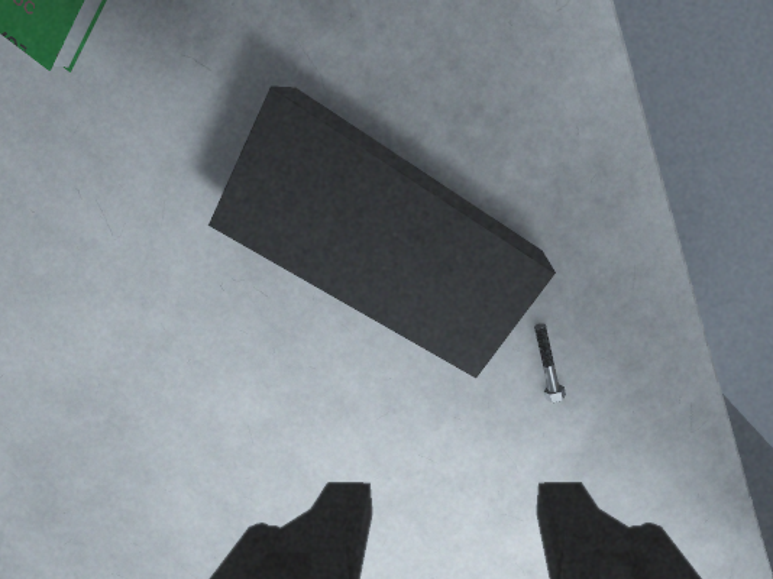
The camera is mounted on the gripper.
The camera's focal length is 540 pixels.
the point at (393, 533) observed depth (mm):
435
hand move to the box at (378, 232) (mm):
left by 40, up by 30, forward by 172
pre-approach TCP alignment for the point at (238, 186) (mm):
left by 110, up by 54
the bolt at (549, 368) camera range (mm):
360
jaw alignment to the point at (249, 236) (mm):
left by 108, up by 28
required lateral move for the bolt at (549, 368):
right
the point at (249, 236) along-axis distance ahead of gripper (mm):
172
